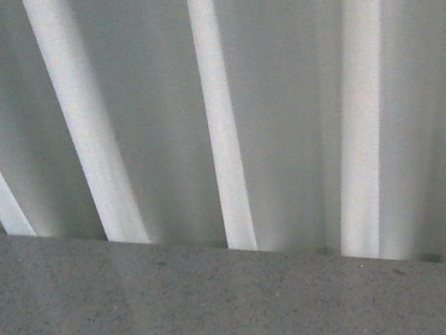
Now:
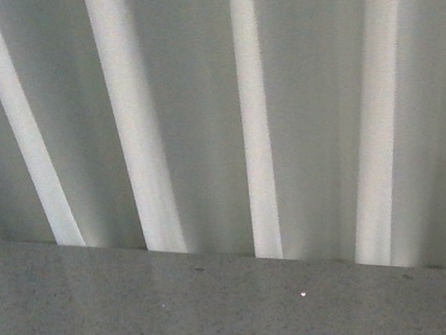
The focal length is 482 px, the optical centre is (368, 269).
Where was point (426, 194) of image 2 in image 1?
[419, 178]
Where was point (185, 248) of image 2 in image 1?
[148, 239]
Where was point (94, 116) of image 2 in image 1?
[33, 86]
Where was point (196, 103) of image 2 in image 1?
[149, 70]
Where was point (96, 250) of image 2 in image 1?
[48, 240]
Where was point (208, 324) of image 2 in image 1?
[164, 332]
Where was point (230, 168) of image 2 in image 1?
[194, 147]
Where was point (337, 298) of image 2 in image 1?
[316, 298]
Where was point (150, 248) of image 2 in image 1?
[110, 238]
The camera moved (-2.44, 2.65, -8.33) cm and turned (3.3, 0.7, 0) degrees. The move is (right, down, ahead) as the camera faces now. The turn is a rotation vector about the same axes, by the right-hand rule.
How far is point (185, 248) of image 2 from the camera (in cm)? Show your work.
Same point in image 1: (148, 239)
Lens distortion: small
Corrected for the turn = (148, 239) rotated by (-3.3, -0.7, 0) degrees = (141, 267)
Parallax in x = 141 - 185 = -44 px
Pixels from centre = 141 - 368 = -227 px
Depth = (focal length × move right - pixels from centre × move ahead) / parallax = (482 × (-2.44) - (-227) × (-8.33)) / (-44) = (-1176.08 - 1890.91) / (-44) = -3066.99 / (-44) = 69.7 cm
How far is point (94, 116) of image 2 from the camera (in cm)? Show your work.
Same point in image 1: (33, 86)
Lens distortion: too large to triangulate
Depth ≈ 62.5 cm
